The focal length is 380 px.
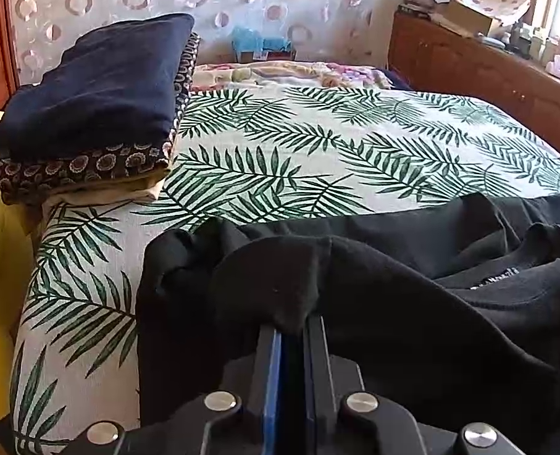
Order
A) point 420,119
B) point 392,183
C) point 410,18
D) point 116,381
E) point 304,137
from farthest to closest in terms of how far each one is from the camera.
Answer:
point 410,18 > point 420,119 > point 304,137 > point 392,183 > point 116,381

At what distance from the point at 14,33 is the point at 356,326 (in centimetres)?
221.1

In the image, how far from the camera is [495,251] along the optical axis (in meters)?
0.24

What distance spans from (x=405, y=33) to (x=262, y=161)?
6.875 feet

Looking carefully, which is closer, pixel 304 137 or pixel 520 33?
pixel 304 137

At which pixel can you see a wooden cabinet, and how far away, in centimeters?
(520, 92), 134.3 centimeters

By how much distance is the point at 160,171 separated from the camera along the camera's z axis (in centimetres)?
27.9

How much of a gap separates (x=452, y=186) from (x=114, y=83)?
322mm

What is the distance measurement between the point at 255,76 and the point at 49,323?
126.5 cm

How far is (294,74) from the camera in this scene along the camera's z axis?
1351 mm

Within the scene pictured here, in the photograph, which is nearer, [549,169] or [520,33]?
[549,169]

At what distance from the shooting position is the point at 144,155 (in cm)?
26.0

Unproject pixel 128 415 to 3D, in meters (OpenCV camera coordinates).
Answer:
(-0.075, 0.091, 0.161)

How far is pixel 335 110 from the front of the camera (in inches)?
18.62

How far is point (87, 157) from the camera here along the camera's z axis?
25.4 cm

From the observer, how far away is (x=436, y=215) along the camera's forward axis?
27.4 centimetres

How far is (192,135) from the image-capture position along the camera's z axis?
15.21 inches

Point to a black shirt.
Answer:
(426, 315)

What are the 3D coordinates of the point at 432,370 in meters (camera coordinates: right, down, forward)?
(0.055, 0.051, 0.123)
